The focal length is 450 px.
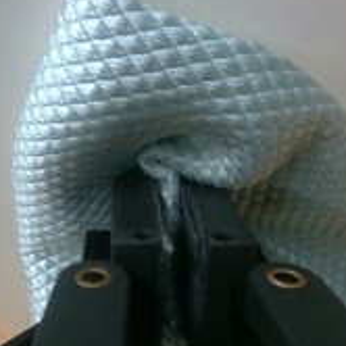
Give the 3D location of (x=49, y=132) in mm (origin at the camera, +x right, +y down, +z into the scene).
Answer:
(-24, -8, 85)

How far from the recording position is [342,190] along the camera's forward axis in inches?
3.88

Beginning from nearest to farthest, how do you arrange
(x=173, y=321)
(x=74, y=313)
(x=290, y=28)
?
1. (x=74, y=313)
2. (x=173, y=321)
3. (x=290, y=28)

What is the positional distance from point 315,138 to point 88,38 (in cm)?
4.8

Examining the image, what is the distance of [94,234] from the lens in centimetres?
9.1

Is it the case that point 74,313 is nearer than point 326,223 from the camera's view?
Yes

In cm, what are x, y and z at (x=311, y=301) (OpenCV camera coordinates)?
(2.0, 1.9, 6.8)

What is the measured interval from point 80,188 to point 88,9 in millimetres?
36

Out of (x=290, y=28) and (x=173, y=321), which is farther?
(x=290, y=28)

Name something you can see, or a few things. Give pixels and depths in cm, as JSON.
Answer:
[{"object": "cloth", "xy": [220, 134], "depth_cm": 9.1}]

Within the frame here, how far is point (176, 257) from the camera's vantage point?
0.295 ft

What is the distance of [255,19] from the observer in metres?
0.098

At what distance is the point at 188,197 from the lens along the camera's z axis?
0.091m

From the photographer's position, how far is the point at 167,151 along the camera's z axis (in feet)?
0.314

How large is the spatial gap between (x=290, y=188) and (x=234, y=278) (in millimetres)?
30

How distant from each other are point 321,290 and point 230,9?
5.7cm

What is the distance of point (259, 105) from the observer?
8.7cm

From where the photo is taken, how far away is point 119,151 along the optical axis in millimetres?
93
